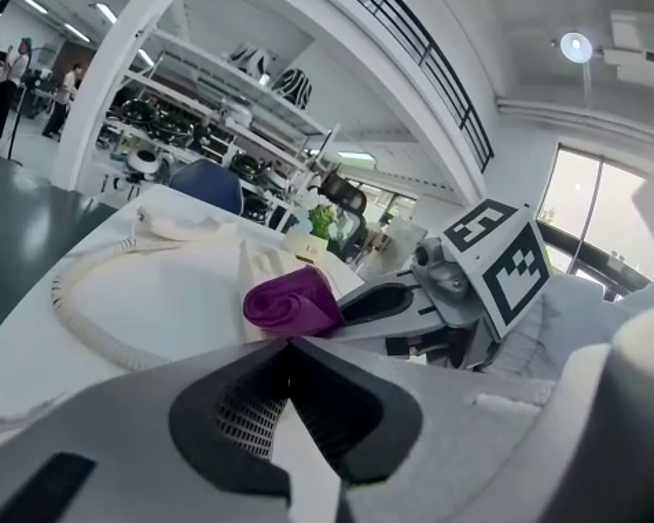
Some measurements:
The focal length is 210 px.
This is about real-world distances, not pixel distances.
| straight-line distance the spot at pixel [316, 313] to the spot at pixel [403, 168] | 4.76m |
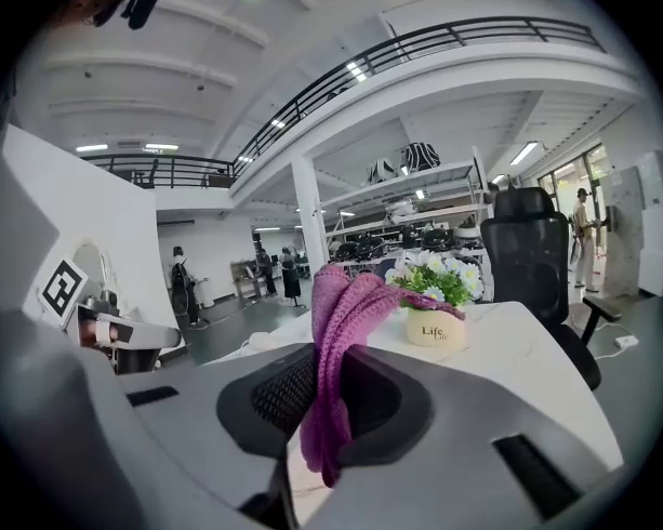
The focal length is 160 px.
| straight-line distance the spot at pixel [289, 183] to the spot at pixel [253, 169] | 0.88m |
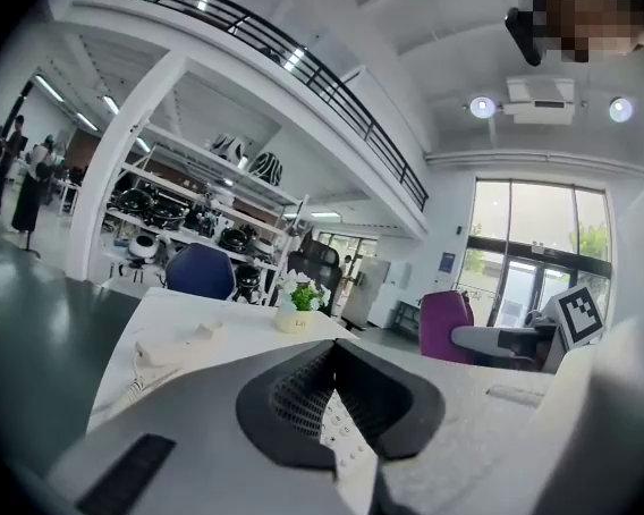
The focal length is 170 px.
| straight-line distance the spot at pixel [246, 182] to the spot at pixel [429, 250] | 3.91m |
